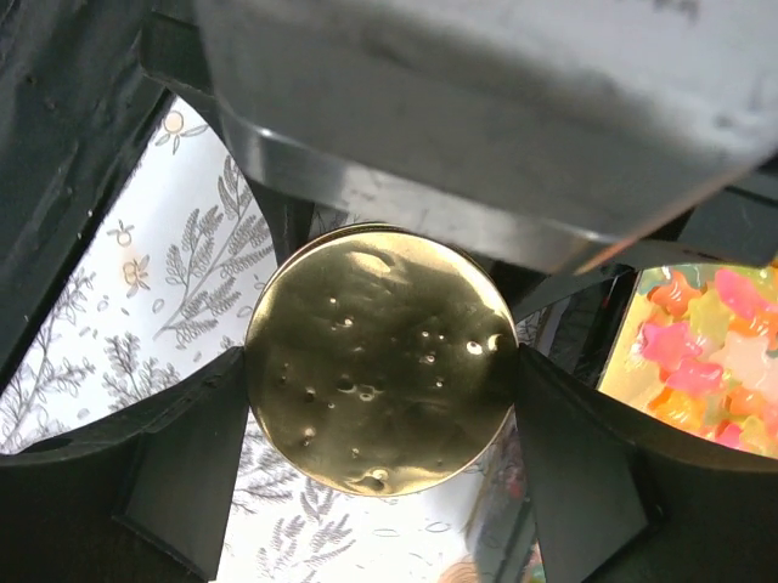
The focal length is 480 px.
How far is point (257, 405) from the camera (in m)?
0.135
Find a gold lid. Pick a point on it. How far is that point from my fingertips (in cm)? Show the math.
Where the fingertips would meet: pixel (385, 358), depth ≈ 14.9 cm
Gold lid: pixel (382, 340), depth ≈ 13.5 cm
Ahead = object depth − fingertip depth = 13.5 − 14.9 = -1.4 cm
Right of the fingertips ≈ -0.1 cm
Down from the fingertips ≈ -0.7 cm
Straight-line distance = √(ahead² + right² + down²) = √((-1.4)² + (-0.1)² + (-0.7)²) = 1.6 cm
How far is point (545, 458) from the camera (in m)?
0.109
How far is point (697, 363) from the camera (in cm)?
19.8
